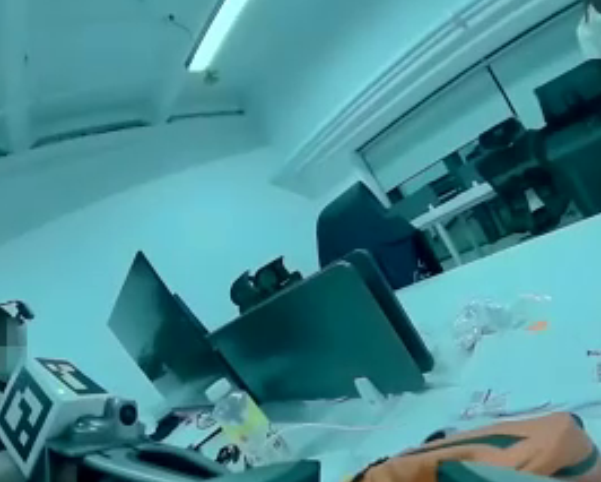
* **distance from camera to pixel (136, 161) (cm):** 327
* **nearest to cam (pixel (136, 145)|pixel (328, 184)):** pixel (136, 145)
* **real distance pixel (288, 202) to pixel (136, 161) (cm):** 160
